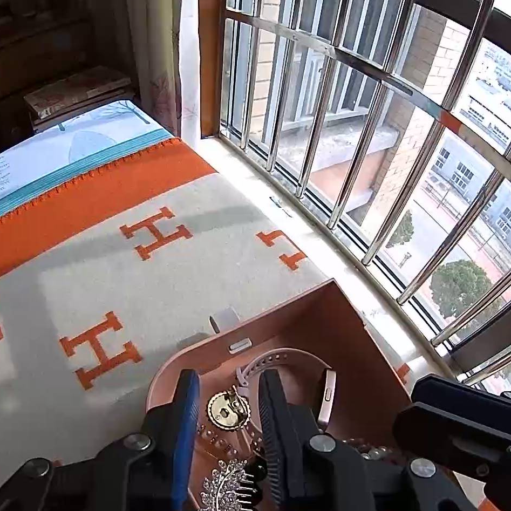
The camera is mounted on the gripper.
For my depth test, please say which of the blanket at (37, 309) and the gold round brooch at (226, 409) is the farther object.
blanket
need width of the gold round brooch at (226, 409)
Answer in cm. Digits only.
2.3
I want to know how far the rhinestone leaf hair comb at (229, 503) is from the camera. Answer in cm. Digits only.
13.5
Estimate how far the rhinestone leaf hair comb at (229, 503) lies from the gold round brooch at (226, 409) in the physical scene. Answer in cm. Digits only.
5.9
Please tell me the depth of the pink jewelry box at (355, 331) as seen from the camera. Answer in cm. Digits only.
18.6
